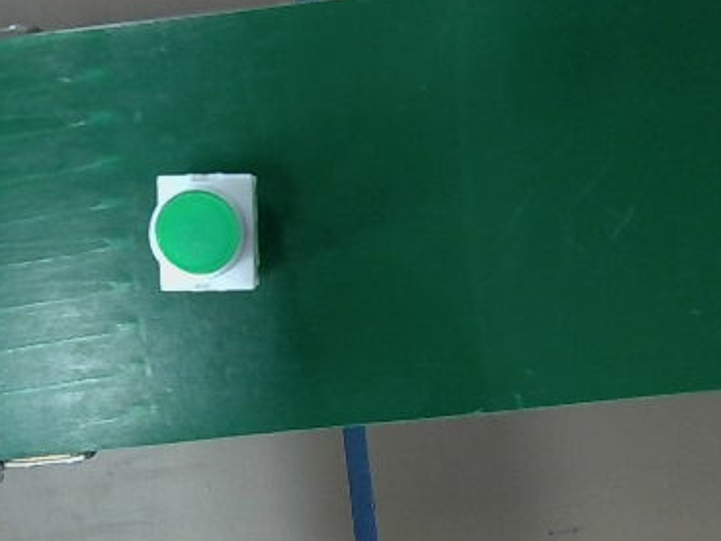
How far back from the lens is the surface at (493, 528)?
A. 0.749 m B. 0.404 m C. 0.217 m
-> B.
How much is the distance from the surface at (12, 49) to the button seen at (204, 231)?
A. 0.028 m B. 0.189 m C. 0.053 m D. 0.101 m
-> D.
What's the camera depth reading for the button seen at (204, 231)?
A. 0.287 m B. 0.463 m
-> A.
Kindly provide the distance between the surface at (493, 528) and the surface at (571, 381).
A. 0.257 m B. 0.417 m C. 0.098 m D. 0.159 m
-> C.
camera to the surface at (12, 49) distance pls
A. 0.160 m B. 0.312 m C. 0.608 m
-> B.
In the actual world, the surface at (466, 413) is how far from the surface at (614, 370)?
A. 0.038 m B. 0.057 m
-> B.
